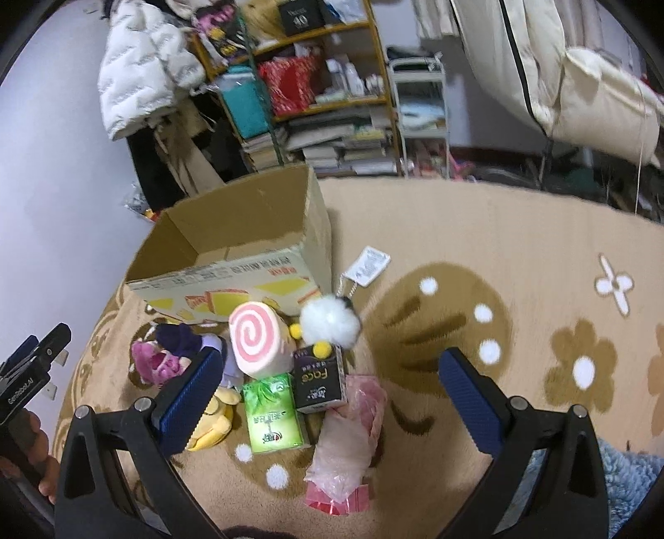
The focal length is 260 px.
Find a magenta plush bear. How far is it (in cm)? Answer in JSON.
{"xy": [156, 362], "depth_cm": 22.3}
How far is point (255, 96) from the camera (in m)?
0.796
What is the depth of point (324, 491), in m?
0.153
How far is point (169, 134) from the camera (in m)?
0.846
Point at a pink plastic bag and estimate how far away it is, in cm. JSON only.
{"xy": [352, 431], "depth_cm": 18.5}
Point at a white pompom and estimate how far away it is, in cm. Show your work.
Pixel: (330, 319)
Endpoints: (299, 317), (360, 324)
Span in the image = sqrt((360 - 299)^2 + (324 - 317)^2) = 61 px
Real span ≈ 6.1 cm
Distance from the camera = focal length * real span / span in the image = 260 * 6.1 / 61 = 26.0 cm
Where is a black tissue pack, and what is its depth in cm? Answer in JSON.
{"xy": [319, 379], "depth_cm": 21.8}
